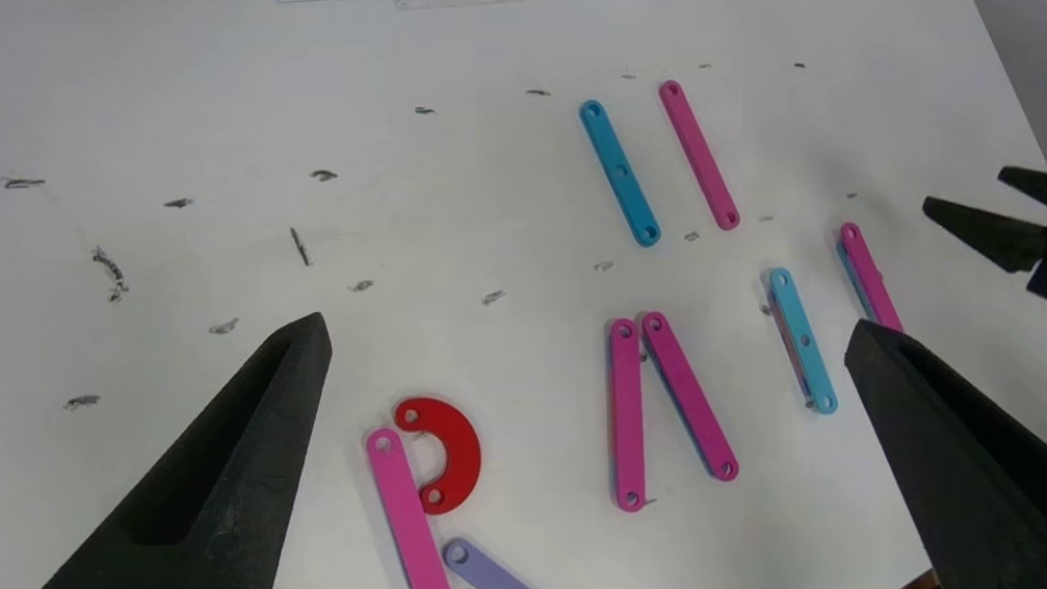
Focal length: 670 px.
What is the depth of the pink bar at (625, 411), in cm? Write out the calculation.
True span ~ 13.0 cm
Opposite edges: (622, 318), (630, 511)
Apparent span = sqrt((630 - 622)**2 + (511 - 318)**2) = 193 px
Distance from the camera = focal length * true span / apparent span = 670 * 13.0 / 193 = 45.1 cm
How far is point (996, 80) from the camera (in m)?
0.708
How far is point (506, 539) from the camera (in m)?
0.414
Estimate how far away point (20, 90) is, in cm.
37.3
